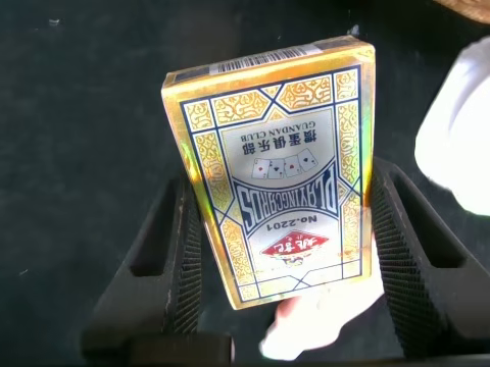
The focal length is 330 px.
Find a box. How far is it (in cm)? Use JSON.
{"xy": [268, 110], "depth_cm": 9.2}
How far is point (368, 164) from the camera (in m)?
0.105
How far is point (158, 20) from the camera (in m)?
0.153
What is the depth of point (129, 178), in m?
0.181
